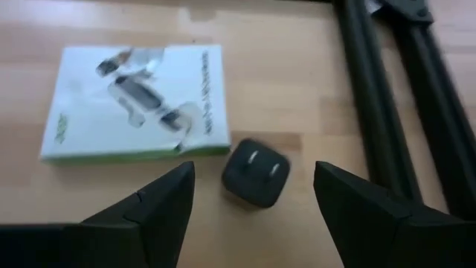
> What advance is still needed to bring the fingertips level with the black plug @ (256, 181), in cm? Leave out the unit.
3.2
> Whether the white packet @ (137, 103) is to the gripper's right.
No
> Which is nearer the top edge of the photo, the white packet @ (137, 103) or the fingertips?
The white packet @ (137, 103)
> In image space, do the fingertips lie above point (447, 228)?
Yes
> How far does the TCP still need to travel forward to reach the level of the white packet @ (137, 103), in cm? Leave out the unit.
6.8
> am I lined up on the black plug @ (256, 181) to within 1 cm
No
